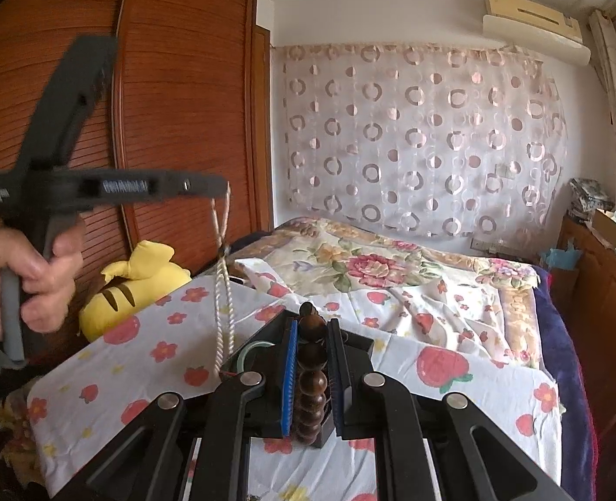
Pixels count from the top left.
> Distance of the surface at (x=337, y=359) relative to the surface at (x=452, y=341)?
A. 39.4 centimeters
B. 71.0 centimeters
B.
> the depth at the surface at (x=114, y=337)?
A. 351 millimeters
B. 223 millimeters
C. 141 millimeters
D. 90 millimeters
A.
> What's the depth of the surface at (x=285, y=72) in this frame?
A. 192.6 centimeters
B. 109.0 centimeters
A.
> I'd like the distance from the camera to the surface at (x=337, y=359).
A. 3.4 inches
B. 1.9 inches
A.
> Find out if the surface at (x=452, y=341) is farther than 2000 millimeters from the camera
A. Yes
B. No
B.
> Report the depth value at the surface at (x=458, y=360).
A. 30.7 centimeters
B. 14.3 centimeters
A.
